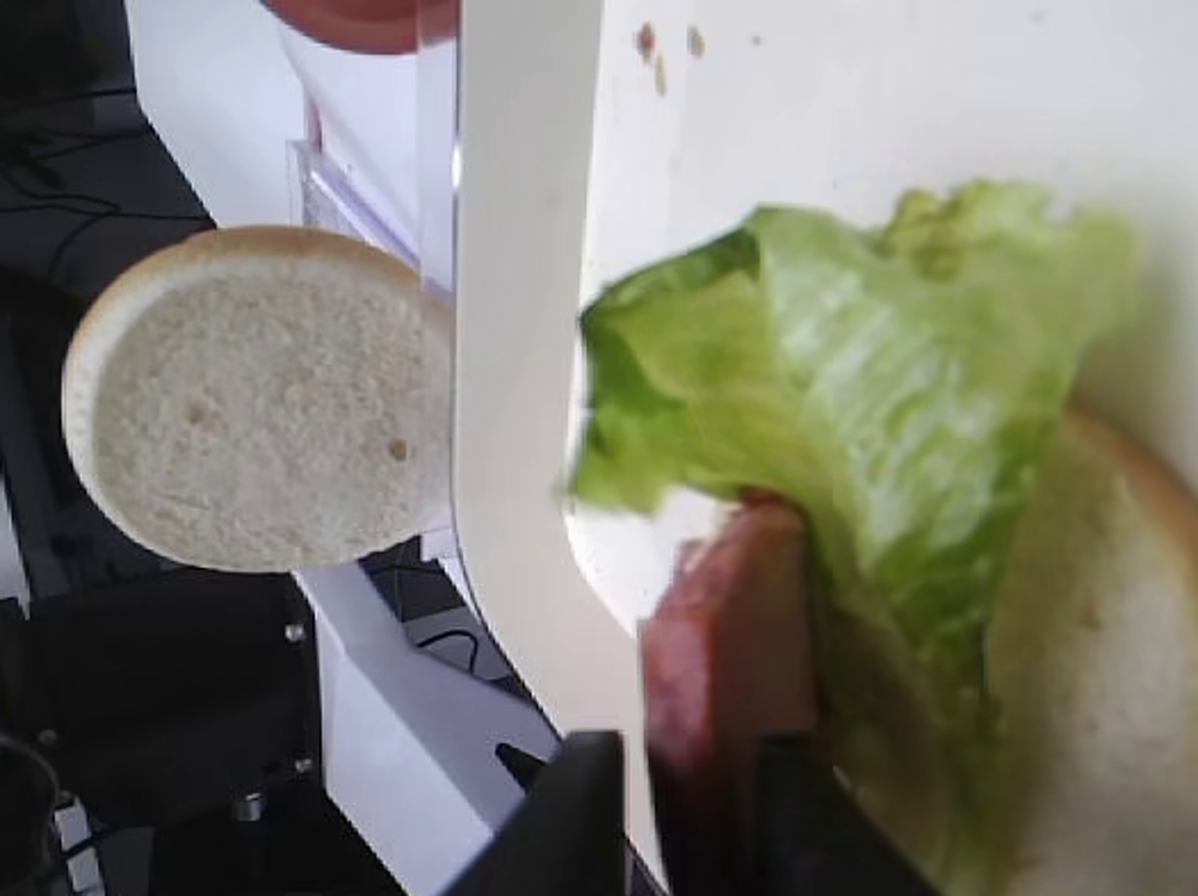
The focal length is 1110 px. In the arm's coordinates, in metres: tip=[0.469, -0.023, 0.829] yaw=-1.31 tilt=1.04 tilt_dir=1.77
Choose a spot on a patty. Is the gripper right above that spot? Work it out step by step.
Patty: pixel (722, 662)
Where the gripper would land: (691, 820)
Gap right in the picture: about 0.004 m
Gap up in the picture: about 0.021 m
Picture right, in the arm's axes = (cos(yaw), sin(yaw)) = (cos(-1.31), sin(-1.31)) = (0.258, -0.966)
Picture up, in the arm's axes = (-sin(yaw), cos(yaw)) = (0.966, 0.258)
Move = gap right * picture right + gap up * picture up = 0.004 * (0.258, -0.966) + 0.021 * (0.966, 0.258) = (0.021, 0.002) m
Target = tip + move = (0.469, -0.023) + (0.021, 0.002) = (0.490, -0.021) m
Distance to move = sqrt(0.021^2 + 0.002^2) = 0.021 m
Lined up (within 0.02 m)? 0.021 >= 0.02, so no
